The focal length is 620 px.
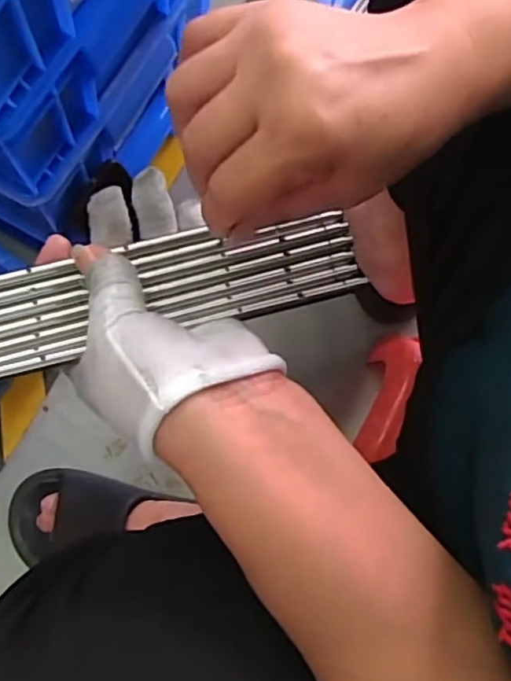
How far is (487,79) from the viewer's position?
0.817ft

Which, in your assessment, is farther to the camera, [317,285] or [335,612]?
[317,285]

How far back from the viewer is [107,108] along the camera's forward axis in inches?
20.42

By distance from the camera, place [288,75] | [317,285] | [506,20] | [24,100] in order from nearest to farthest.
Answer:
[288,75], [506,20], [317,285], [24,100]

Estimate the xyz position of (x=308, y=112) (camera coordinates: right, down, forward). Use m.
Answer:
(0.019, -0.084, 0.227)

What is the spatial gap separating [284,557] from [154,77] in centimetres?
47.3

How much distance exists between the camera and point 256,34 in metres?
0.24

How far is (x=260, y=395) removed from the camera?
25.4cm

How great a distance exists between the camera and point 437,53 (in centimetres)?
24.5

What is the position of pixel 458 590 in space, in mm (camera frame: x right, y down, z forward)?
(84, 104, 262)

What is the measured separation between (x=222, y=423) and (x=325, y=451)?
0.05 metres

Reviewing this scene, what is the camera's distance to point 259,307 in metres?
0.31

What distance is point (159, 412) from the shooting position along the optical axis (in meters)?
0.23

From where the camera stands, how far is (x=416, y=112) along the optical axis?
0.789ft

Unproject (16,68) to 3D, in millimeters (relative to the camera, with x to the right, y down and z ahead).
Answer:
(-152, -173, 380)

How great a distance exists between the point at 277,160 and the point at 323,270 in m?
0.10

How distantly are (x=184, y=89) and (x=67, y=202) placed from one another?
0.34 metres

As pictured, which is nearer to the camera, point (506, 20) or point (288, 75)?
point (288, 75)

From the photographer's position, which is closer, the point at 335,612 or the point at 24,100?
the point at 335,612

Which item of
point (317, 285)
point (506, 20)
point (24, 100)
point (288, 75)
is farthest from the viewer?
point (24, 100)

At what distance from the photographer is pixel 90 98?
1.631 ft

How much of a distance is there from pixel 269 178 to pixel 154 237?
9.0 cm

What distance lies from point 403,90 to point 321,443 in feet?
0.47
